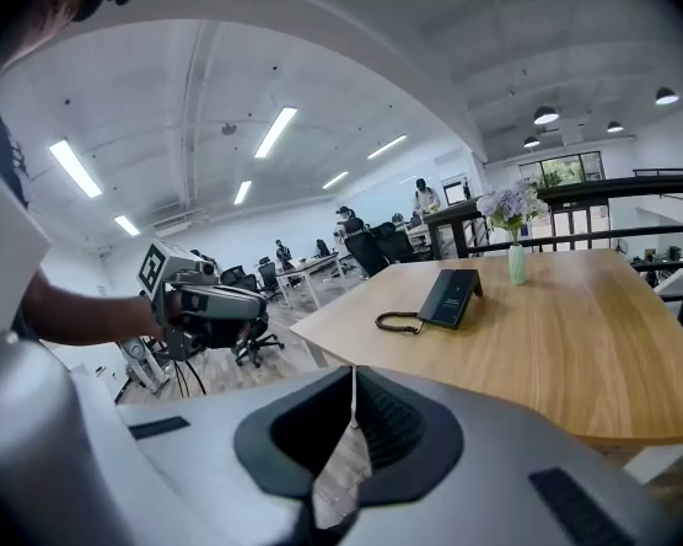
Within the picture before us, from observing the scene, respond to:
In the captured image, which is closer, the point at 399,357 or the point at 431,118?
the point at 399,357

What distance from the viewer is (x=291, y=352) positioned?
202.6 centimetres

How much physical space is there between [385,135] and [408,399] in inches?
221.35

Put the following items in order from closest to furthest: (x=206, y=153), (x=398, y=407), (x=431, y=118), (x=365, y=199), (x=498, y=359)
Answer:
(x=398, y=407)
(x=498, y=359)
(x=206, y=153)
(x=431, y=118)
(x=365, y=199)

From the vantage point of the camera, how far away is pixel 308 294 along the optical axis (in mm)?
4126

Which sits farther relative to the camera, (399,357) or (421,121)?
(421,121)

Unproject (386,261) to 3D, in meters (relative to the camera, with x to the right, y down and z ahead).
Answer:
(0.496, -0.129, 2.012)

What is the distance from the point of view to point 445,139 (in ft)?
12.845

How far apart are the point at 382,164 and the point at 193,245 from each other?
5.745 m

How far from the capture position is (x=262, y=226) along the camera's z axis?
508.6 centimetres

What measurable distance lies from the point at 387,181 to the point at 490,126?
344.4 centimetres

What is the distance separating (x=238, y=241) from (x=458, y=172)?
6.260 meters

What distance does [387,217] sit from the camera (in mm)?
5214

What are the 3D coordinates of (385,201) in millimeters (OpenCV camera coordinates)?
(1274, -2129, 5181)

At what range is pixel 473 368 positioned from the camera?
283mm

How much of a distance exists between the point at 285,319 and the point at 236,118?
11.744 feet

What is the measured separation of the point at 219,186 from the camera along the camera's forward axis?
13.454 ft

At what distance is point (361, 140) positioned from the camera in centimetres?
431.0

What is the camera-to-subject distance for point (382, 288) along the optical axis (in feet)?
2.846

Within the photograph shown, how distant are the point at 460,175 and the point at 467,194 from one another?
1.914 feet

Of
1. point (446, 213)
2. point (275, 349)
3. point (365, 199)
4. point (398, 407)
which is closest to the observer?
point (398, 407)

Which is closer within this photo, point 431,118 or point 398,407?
point 398,407

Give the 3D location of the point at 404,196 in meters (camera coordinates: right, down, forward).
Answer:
(1.796, -2.209, 4.912)
